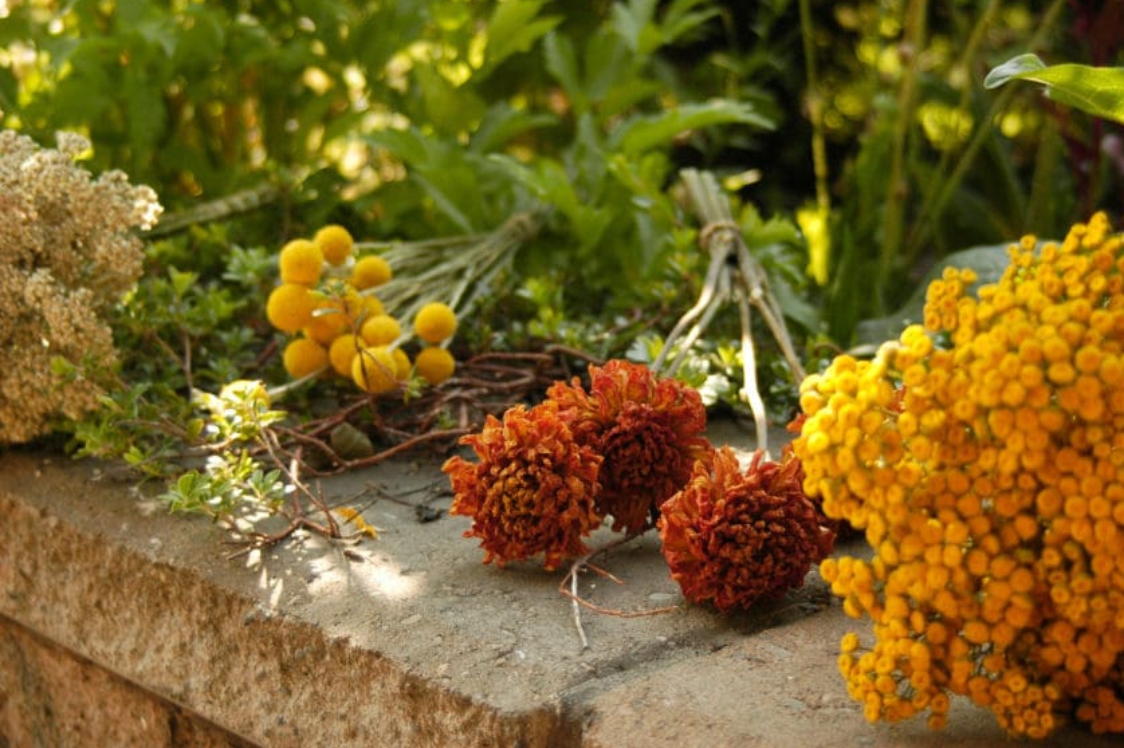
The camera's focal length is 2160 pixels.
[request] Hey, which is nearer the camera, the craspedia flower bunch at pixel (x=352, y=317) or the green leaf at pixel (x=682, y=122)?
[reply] craspedia flower bunch
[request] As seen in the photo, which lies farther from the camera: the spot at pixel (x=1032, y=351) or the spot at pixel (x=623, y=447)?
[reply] spot at pixel (x=623, y=447)
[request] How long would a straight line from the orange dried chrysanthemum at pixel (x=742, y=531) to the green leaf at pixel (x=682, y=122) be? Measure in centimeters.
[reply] 35.5
